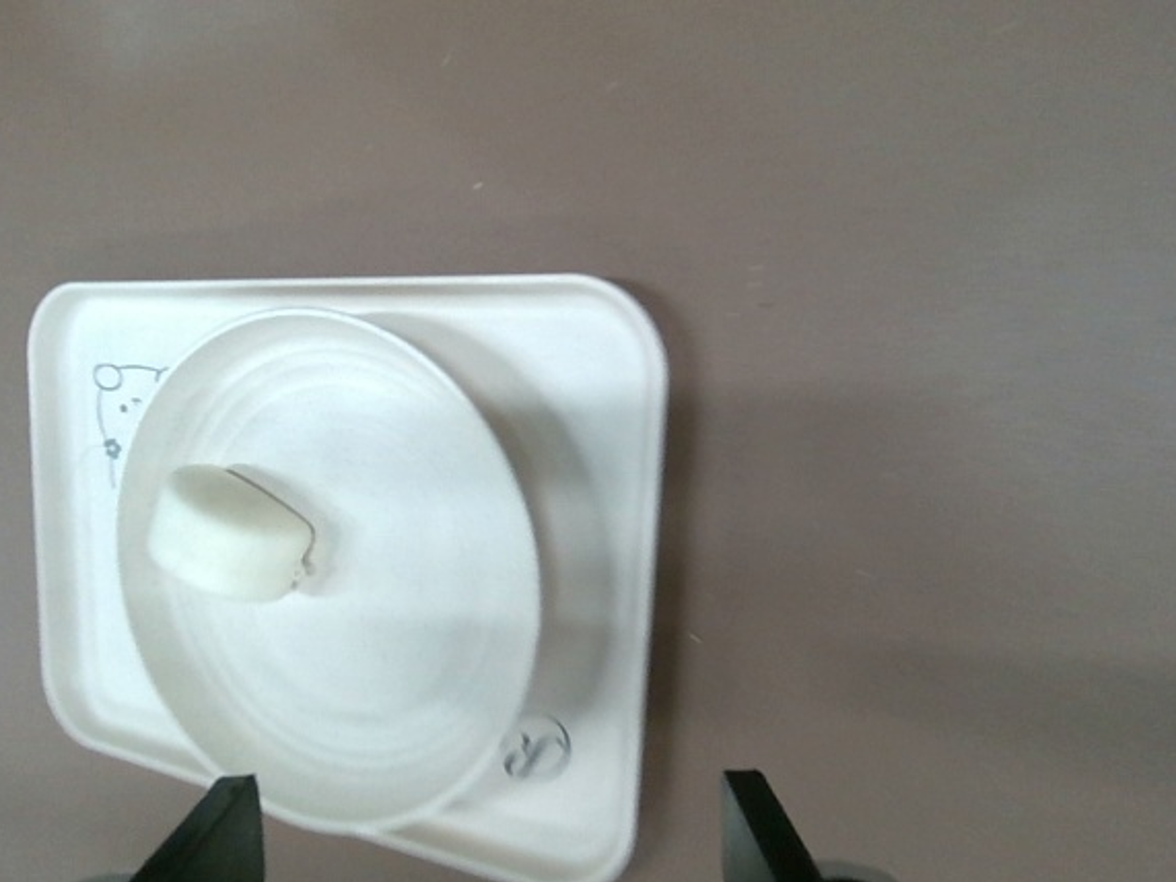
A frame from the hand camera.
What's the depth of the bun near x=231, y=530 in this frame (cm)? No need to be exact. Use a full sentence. Seen from the camera, the bun near x=231, y=530 lies at a depth of 31 centimetres.
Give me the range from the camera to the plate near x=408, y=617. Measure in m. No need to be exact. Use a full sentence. From where the picture was taken, the plate near x=408, y=617 is about 0.31 metres away.
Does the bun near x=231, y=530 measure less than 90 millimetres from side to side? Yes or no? yes
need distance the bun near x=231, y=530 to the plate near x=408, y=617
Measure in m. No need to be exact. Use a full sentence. Between the bun near x=231, y=530 and the plate near x=408, y=617, the distance is 0.08 metres.
